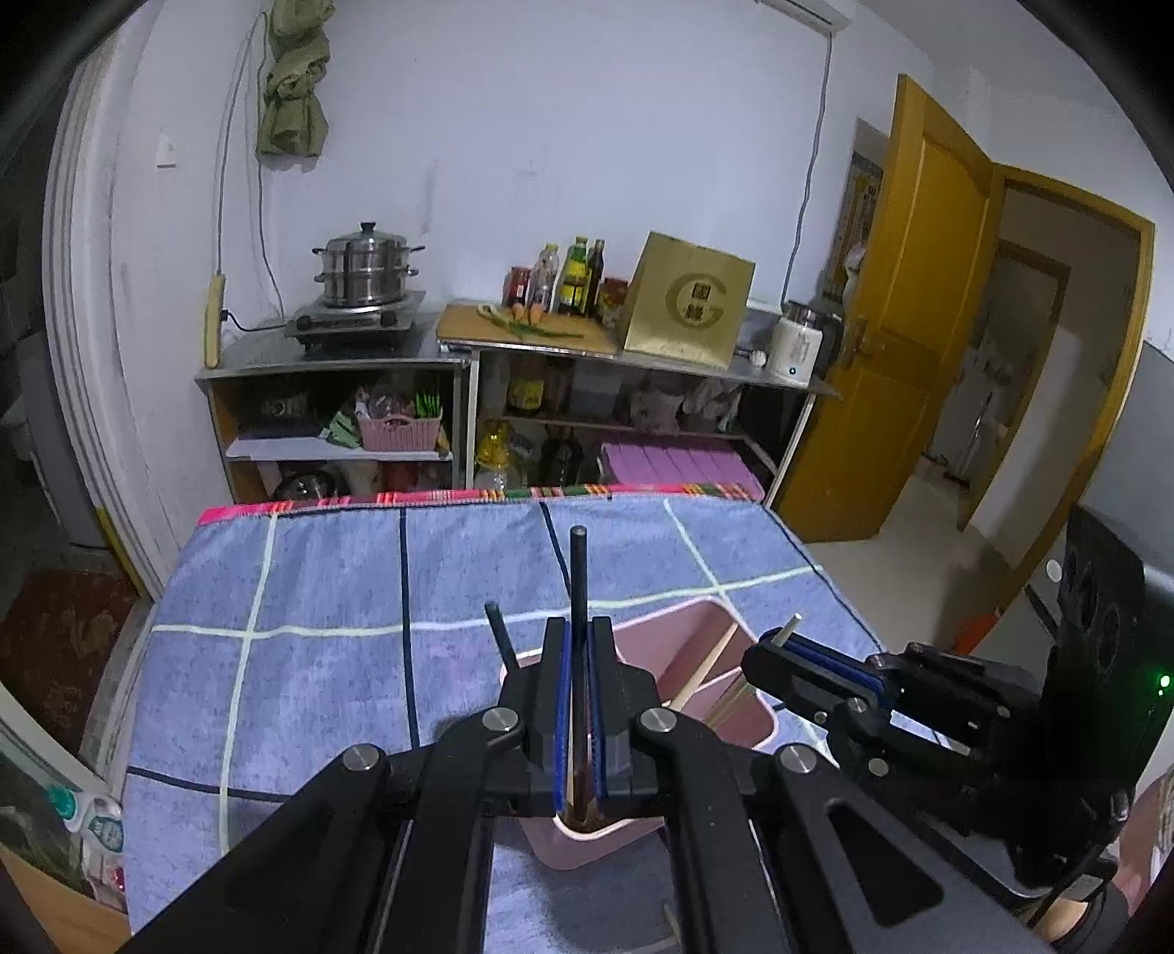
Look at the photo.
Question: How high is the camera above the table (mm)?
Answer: 330 mm

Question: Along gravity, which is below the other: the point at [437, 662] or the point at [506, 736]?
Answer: The point at [437, 662]

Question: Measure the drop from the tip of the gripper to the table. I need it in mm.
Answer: 224 mm

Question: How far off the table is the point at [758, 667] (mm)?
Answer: 205 mm

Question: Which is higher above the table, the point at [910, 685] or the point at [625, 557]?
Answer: The point at [910, 685]

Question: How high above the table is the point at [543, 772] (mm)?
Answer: 250 mm

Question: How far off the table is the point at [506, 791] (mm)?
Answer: 250 mm

